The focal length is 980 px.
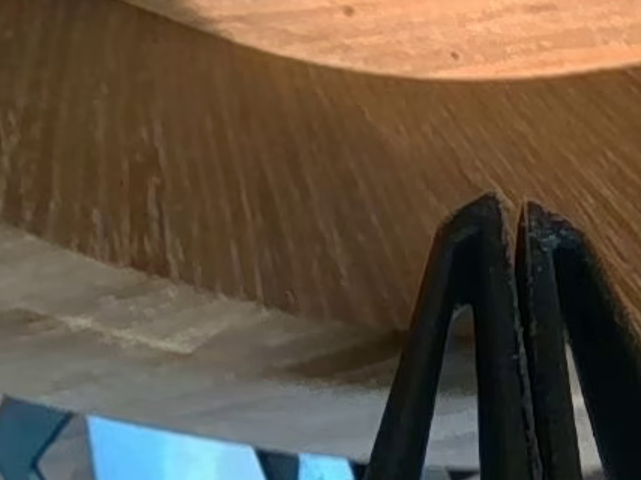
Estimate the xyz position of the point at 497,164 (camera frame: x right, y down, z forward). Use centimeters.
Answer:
(3.0, -1.3, 16.3)

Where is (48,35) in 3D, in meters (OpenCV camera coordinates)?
(-0.040, -0.031, 0.152)

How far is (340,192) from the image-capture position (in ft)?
0.48

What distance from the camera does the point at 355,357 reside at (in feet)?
0.41

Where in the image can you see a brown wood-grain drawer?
(71, 161)

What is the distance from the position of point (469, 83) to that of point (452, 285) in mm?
78

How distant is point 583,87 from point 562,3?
16mm

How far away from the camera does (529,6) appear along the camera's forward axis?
0.18 m

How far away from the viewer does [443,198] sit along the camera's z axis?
0.500 feet

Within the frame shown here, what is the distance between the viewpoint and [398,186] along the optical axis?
0.503 feet

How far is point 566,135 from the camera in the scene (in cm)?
17.0

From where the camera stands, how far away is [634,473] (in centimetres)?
9.3

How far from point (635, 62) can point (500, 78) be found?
27 millimetres

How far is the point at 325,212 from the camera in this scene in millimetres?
143
